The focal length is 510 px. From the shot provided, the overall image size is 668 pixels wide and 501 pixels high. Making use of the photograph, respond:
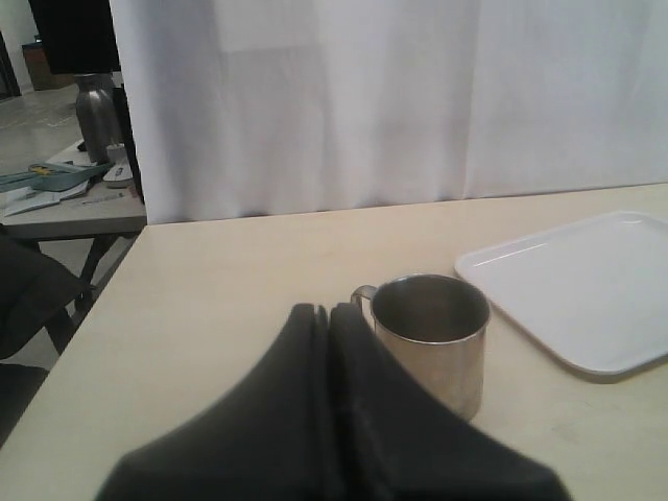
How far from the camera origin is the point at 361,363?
87mm

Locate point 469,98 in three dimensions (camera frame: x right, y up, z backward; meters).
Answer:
(0.163, 0.153, -0.615)

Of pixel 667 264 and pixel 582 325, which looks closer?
pixel 582 325

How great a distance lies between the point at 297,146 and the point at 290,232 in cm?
10.7

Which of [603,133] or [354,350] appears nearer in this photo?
[354,350]

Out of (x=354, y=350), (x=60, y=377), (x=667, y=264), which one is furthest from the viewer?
(x=667, y=264)

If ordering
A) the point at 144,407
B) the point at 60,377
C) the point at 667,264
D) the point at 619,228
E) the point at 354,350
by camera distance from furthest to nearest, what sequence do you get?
1. the point at 619,228
2. the point at 667,264
3. the point at 60,377
4. the point at 144,407
5. the point at 354,350

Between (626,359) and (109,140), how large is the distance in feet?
3.017

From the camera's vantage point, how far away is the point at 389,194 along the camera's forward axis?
67.8cm

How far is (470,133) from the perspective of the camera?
0.637 metres

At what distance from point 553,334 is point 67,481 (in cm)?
38.4

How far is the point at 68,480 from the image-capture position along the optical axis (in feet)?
1.131

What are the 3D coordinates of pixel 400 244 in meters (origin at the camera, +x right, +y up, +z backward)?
(0.080, -0.021, -0.598)

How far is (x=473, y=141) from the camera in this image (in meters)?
0.643

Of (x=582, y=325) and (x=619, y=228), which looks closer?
(x=582, y=325)

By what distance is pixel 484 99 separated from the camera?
61.6 centimetres

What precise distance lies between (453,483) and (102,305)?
54.1cm

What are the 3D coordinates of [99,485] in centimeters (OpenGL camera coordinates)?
(-15.1, -16.9, -33.9)

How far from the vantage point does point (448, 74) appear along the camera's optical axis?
599 millimetres

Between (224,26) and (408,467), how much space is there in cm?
58.2

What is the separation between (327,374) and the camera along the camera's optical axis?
0.104 m

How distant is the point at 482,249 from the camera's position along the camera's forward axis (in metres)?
0.562

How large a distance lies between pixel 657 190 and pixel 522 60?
0.263m
